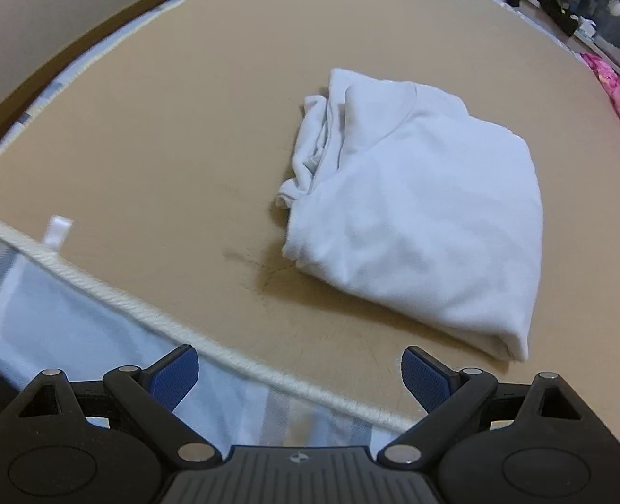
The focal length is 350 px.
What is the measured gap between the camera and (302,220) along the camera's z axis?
0.243 metres

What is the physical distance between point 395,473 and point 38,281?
279mm

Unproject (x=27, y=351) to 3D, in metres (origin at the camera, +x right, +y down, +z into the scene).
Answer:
(-0.209, 0.069, 0.188)

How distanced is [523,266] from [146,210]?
0.321 metres

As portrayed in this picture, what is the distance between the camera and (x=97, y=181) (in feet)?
0.862

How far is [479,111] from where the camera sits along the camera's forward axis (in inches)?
17.49

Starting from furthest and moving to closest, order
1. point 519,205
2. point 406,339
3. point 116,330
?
point 519,205, point 406,339, point 116,330

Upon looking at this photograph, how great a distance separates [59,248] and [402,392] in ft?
0.951

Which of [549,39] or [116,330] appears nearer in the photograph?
[116,330]

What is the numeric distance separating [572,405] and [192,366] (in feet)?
0.434

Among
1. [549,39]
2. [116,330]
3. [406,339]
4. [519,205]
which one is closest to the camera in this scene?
[116,330]

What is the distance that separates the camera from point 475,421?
0.075 meters

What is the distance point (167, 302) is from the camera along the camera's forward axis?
23.1 cm

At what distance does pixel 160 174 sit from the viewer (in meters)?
0.279

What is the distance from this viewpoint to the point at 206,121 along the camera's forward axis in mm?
318

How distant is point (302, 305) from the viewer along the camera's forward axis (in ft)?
0.827

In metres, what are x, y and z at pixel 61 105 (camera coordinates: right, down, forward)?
(-0.278, -0.171, 0.297)

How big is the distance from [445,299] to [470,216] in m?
0.091

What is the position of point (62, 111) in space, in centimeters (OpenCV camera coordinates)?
(-27.1, -16.0, 29.3)

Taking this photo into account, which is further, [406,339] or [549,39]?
[549,39]

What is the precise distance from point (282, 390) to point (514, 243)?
232mm

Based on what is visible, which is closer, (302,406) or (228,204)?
(302,406)

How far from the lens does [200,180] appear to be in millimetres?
284
